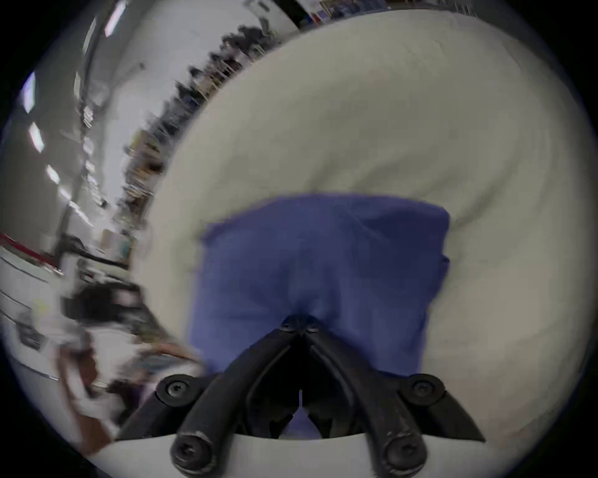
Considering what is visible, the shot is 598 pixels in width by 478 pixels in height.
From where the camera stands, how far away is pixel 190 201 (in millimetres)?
371

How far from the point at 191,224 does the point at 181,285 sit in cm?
12.7

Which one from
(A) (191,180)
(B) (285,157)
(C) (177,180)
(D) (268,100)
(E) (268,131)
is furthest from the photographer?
(C) (177,180)

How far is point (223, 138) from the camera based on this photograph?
1.277 ft

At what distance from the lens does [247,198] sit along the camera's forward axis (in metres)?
0.24

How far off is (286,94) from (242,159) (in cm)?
18.0

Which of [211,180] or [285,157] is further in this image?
[211,180]

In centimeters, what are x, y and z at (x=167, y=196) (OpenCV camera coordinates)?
(-51.5, -16.5, 55.5)

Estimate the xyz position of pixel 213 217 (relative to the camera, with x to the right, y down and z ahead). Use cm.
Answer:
(-14.5, -3.7, 27.9)

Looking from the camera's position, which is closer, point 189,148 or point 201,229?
point 201,229

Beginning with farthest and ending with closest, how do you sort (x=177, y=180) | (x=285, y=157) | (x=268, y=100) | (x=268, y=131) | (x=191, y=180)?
1. (x=177, y=180)
2. (x=191, y=180)
3. (x=268, y=100)
4. (x=268, y=131)
5. (x=285, y=157)

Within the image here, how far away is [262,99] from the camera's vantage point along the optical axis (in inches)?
13.91

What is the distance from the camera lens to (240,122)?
0.36 m

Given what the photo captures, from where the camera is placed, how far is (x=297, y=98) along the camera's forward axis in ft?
0.87

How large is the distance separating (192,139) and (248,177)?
2.304 ft

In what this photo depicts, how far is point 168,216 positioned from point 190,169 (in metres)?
0.16

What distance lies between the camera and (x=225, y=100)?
594mm

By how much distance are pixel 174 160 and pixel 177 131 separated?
7.25m

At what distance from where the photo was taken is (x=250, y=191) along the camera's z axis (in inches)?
9.60

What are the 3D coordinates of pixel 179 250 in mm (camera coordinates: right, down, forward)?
(-259, 24, 329)

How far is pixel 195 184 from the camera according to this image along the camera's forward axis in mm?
389

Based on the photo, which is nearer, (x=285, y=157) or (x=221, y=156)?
(x=285, y=157)

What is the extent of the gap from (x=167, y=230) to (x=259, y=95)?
18.20 inches
